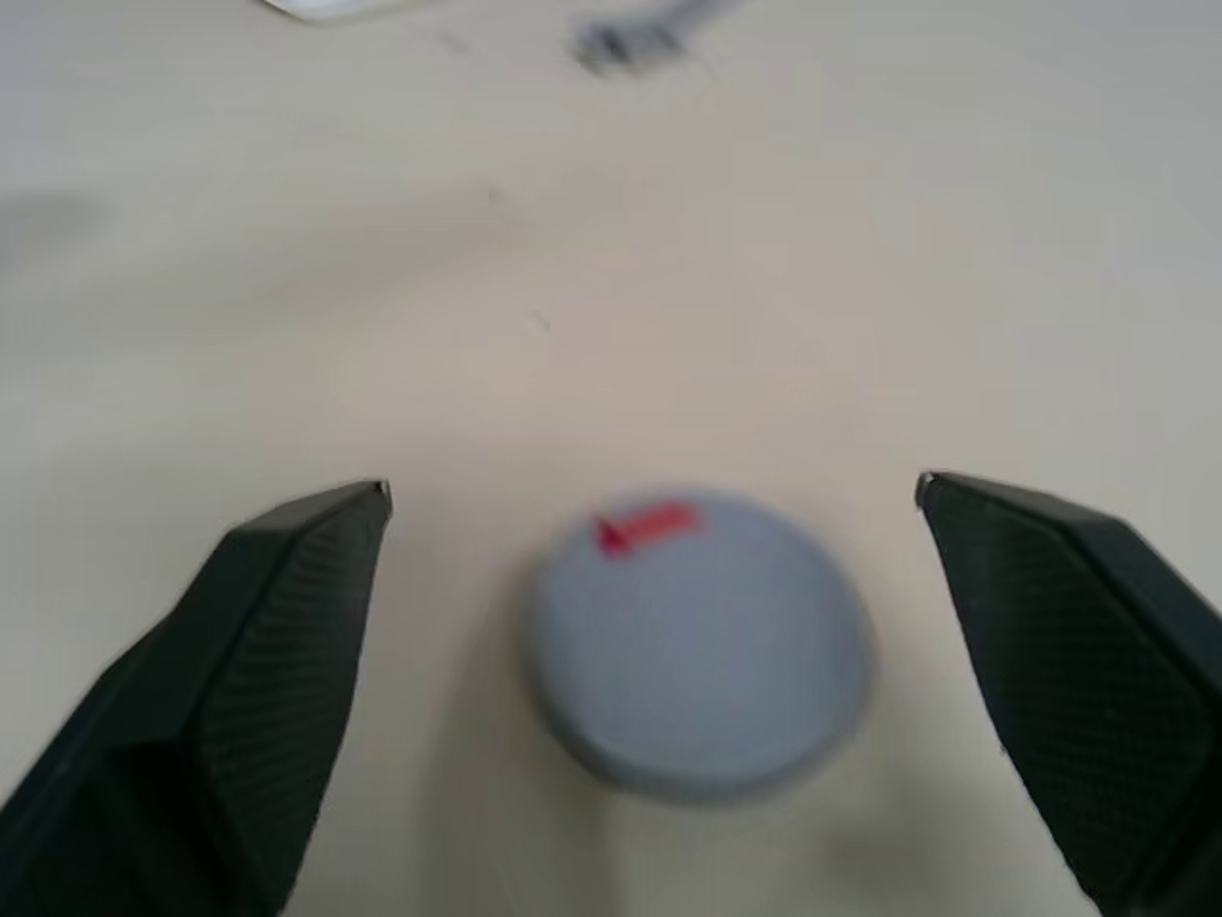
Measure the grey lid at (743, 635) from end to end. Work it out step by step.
Actual span: about 4.9 cm
Edges: (533, 681), (863, 609)
Span in the image = sqrt((863 - 533)^2 + (681 - 609)^2) = 338 px
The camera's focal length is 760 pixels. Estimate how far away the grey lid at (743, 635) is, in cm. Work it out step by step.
Distance = focal length * actual span / span in the image = 760 * 4.9 / 338 = 11.0 cm
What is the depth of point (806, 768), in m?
0.099
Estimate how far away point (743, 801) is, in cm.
9.8
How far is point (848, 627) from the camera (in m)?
0.107
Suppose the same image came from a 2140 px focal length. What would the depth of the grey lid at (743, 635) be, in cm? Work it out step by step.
Distance = focal length * actual span / span in the image = 2140 * 4.9 / 338 = 31.0 cm
